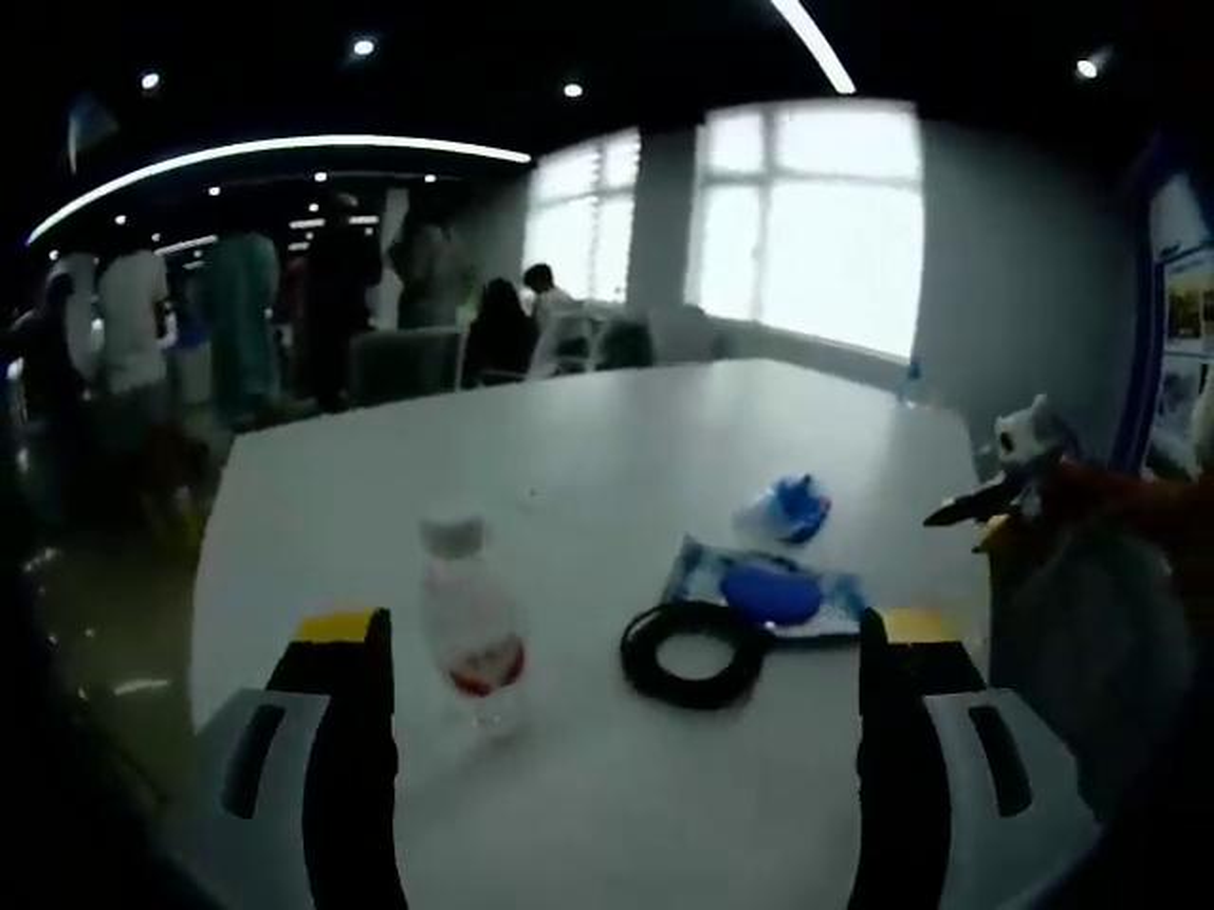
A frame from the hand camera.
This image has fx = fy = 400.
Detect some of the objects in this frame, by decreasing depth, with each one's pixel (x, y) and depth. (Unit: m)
gray chair: [623, 344], 2.819 m
gray chair: [566, 344], 2.722 m
gray chair: [681, 334], 1.729 m
clear water bottle: [909, 391], 1.544 m
gray chair: [399, 364], 1.115 m
crumpled blue plastic wrapper: [791, 510], 0.504 m
crumpled blue plastic wrapper: [698, 569], 0.394 m
blue oval object: [765, 596], 0.353 m
black cable coil: [642, 637], 0.304 m
clear water bottle: [473, 632], 0.169 m

